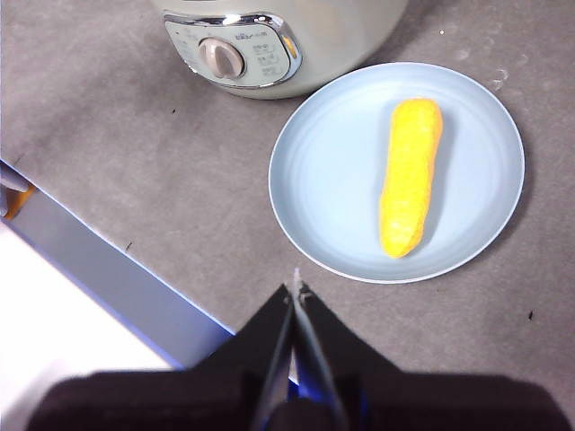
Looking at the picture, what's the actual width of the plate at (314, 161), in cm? Something like 19.8 cm.
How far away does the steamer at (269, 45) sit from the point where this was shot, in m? I'd estimate 0.315 m.
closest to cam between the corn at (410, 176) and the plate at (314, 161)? The corn is in front.
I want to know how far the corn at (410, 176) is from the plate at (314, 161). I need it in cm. I get 9.4 cm.
